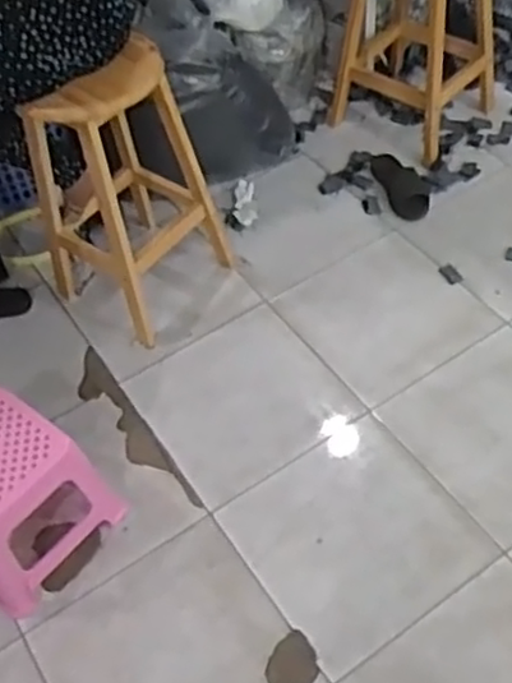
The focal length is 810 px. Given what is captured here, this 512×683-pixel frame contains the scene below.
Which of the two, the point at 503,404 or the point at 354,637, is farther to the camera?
the point at 503,404

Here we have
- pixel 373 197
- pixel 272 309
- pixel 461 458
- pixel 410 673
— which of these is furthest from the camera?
pixel 373 197

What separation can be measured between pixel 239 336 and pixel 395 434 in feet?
1.406

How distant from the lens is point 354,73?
2.188 m

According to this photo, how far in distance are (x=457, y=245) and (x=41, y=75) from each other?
3.485ft

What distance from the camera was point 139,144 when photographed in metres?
1.812

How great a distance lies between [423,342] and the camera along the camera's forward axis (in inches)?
70.53

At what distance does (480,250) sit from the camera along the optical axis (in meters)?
1.956

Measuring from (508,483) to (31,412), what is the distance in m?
0.908

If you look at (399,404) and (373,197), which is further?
(373,197)

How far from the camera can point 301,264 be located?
1.976 metres

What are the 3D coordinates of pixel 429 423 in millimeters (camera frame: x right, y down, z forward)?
(357, 168, 1642)

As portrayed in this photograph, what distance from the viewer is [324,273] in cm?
197.4

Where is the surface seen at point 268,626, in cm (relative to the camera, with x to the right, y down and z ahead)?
(2.3, 50.6, 143.3)

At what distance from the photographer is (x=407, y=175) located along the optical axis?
2.113 m

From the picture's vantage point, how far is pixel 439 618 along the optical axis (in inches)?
55.36

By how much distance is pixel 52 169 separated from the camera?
1.681m

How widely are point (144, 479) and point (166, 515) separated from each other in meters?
0.097

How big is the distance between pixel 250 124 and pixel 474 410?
926 mm

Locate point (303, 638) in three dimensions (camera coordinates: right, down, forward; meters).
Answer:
(0.083, 0.522, 1.414)

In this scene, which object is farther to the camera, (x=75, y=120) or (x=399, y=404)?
(x=399, y=404)

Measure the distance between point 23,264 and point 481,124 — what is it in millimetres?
1291

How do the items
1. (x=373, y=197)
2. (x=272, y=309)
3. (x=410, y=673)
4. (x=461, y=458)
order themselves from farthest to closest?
(x=373, y=197), (x=272, y=309), (x=461, y=458), (x=410, y=673)
